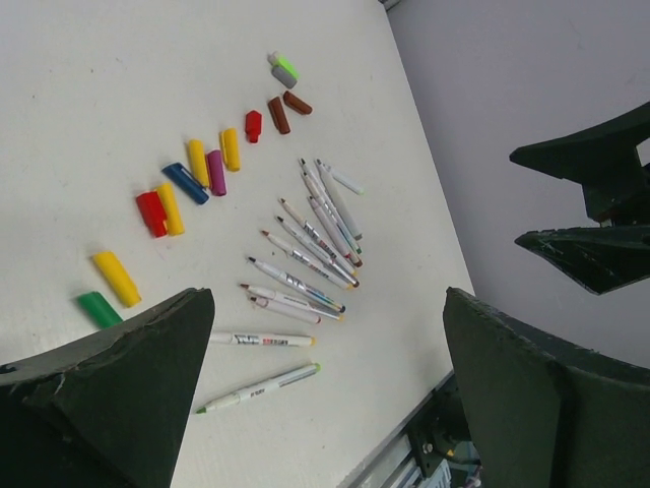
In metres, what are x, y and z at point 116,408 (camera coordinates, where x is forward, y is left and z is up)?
(0.084, 0.045, -0.034)

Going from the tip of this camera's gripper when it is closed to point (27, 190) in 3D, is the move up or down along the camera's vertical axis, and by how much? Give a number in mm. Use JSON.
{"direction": "up", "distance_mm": 54}

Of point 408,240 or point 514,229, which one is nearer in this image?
point 408,240

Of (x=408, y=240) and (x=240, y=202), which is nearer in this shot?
(x=240, y=202)

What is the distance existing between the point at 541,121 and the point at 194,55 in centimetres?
61.4

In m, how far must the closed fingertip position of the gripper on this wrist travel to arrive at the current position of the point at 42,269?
0.196

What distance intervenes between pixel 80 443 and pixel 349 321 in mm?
393

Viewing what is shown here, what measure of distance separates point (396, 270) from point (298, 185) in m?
0.205

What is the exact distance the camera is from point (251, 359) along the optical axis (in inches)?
13.41

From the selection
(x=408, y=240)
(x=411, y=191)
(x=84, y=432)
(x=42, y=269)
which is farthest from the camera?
(x=411, y=191)

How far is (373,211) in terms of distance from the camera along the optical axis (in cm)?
56.0

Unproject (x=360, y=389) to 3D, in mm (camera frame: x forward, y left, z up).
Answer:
(440, -38, -157)

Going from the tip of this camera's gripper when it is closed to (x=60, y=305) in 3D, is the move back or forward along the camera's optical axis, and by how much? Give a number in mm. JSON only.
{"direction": "forward", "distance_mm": 94}

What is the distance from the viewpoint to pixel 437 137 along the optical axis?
2.705 feet

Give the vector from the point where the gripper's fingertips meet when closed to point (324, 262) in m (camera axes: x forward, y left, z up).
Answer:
(0.294, 0.001, 0.002)

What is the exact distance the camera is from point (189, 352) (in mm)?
126

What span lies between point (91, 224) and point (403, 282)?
1.358ft

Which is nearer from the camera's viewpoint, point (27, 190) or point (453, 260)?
point (27, 190)

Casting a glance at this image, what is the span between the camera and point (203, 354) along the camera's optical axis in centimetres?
14.1

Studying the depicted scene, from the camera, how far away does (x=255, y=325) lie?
35.4cm

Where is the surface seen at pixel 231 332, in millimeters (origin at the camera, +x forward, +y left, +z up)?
(326, 77, -69)

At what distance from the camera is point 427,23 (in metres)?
0.808

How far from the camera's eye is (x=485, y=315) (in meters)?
0.110

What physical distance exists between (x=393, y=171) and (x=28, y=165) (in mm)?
498

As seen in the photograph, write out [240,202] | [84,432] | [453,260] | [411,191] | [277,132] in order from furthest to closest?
[453,260], [411,191], [277,132], [240,202], [84,432]

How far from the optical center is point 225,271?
0.345 meters

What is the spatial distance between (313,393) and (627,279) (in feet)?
0.912
